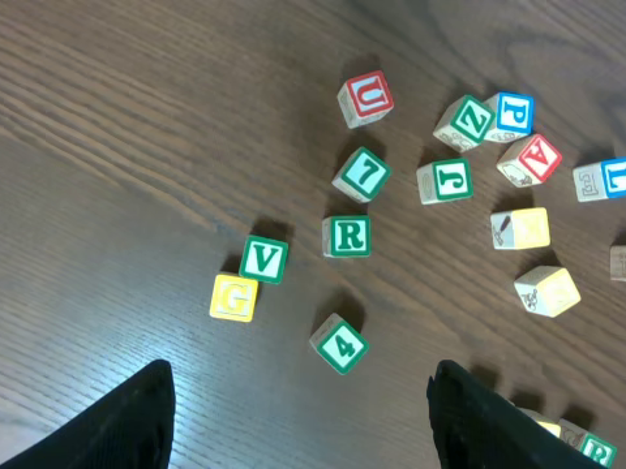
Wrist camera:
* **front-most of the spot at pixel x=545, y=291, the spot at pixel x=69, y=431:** spot at pixel x=69, y=431
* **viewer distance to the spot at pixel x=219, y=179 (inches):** 12.9
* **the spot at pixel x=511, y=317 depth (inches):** 14.4
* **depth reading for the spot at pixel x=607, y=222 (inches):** 15.0
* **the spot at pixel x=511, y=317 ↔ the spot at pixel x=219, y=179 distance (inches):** 10.6
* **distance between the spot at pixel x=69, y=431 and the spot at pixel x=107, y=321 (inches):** 11.0
